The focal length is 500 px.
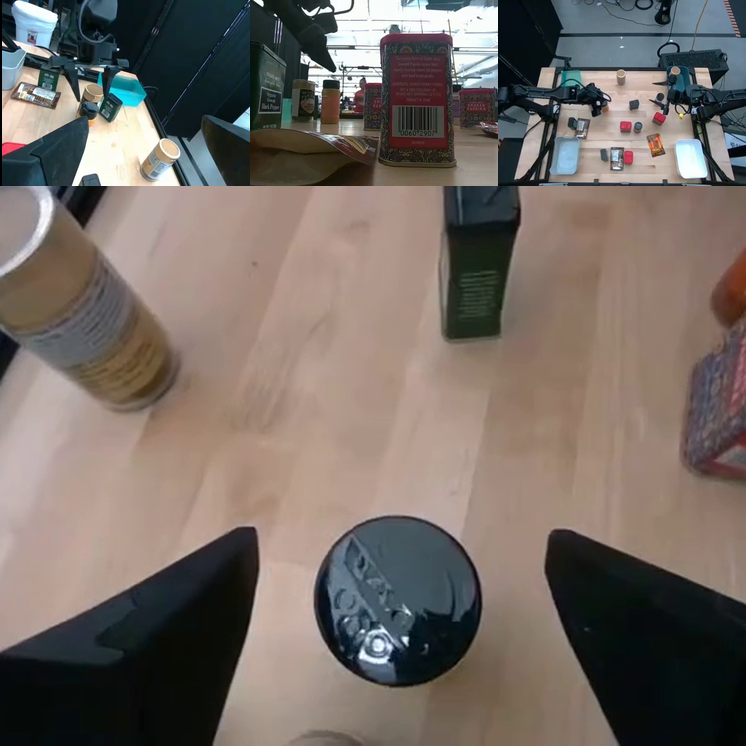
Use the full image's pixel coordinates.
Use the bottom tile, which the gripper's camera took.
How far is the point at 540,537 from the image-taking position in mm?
241

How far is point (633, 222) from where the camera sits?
298 millimetres

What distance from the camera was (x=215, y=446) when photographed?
0.908 ft

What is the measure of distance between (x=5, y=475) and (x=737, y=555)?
384mm

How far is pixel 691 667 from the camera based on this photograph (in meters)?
0.068

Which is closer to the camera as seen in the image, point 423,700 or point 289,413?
point 423,700

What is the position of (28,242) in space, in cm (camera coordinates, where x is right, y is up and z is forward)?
(-13.8, 8.9, 19.6)

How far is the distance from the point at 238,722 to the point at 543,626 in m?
0.145

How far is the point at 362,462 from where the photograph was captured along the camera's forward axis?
0.866 feet

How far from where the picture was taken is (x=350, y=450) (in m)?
0.267

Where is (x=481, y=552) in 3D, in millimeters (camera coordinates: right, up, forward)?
(51, -41, 242)

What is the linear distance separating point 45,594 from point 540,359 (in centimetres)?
29.0

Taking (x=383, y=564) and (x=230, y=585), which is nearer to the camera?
(x=230, y=585)

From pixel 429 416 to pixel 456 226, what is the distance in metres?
0.094

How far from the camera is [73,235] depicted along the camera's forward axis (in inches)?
8.20

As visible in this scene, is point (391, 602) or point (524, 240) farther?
point (524, 240)

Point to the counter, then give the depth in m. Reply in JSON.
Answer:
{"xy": [321, 388], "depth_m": 0.282}

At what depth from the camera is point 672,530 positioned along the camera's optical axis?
236mm
